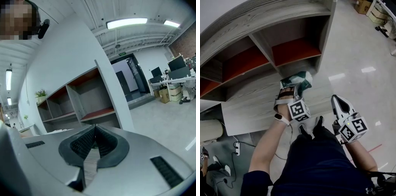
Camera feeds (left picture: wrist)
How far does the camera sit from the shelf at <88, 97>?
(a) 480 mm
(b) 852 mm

a

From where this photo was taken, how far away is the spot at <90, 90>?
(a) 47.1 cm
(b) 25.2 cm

a

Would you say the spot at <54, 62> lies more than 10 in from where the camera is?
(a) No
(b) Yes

b

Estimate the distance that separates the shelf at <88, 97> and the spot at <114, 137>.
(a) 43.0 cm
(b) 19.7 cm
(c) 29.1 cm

a

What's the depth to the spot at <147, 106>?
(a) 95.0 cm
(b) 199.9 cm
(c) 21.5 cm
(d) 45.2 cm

b

